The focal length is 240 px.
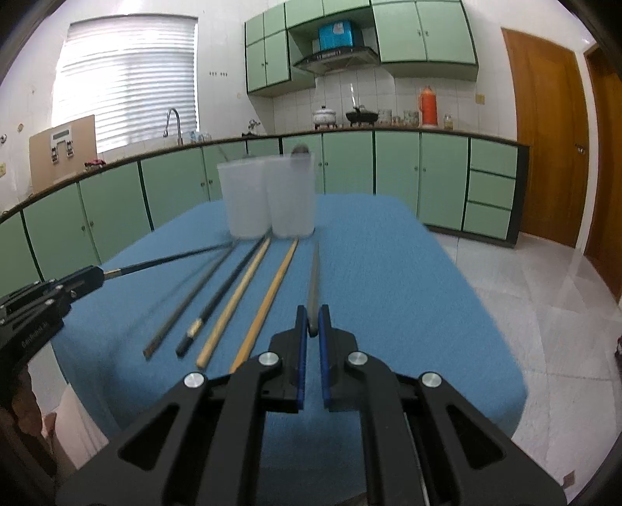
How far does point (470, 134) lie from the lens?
1.196 metres

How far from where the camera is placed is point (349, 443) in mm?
101

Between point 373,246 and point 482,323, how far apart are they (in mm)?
183

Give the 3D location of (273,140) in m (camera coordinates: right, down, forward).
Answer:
(-0.365, -1.074, 2.034)

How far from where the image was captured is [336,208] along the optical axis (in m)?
0.497

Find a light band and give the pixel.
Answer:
(194, 327)

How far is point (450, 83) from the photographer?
143.1cm

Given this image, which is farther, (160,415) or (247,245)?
(247,245)

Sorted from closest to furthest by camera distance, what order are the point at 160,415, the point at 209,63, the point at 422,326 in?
the point at 160,415
the point at 422,326
the point at 209,63

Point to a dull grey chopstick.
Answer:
[313,280]

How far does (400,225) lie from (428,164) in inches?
55.20

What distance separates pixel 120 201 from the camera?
1079 millimetres

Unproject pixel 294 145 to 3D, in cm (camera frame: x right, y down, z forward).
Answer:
(-16.7, -101.5, 204.2)

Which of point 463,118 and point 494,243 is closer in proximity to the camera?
point 494,243

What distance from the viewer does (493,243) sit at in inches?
54.80

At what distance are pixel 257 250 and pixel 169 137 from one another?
205.8cm

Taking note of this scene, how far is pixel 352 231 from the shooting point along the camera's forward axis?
1.223ft

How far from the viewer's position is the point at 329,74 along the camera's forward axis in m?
2.005

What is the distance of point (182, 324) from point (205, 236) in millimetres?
240
